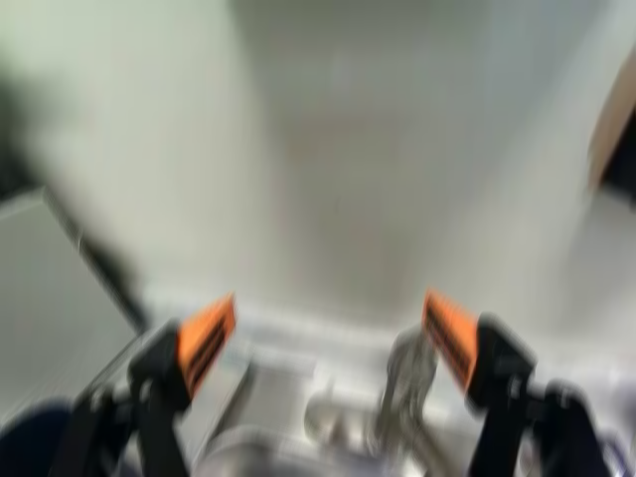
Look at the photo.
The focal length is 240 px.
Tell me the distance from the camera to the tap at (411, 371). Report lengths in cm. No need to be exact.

24

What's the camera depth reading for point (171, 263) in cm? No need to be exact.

43

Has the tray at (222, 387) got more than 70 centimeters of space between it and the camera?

No.

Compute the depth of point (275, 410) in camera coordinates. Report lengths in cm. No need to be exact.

37

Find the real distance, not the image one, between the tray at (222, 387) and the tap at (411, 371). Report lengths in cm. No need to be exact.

33

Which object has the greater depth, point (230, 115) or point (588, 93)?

point (230, 115)

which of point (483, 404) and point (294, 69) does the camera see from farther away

point (294, 69)

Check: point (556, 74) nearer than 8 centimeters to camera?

No.

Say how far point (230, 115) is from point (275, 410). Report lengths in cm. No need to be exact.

42

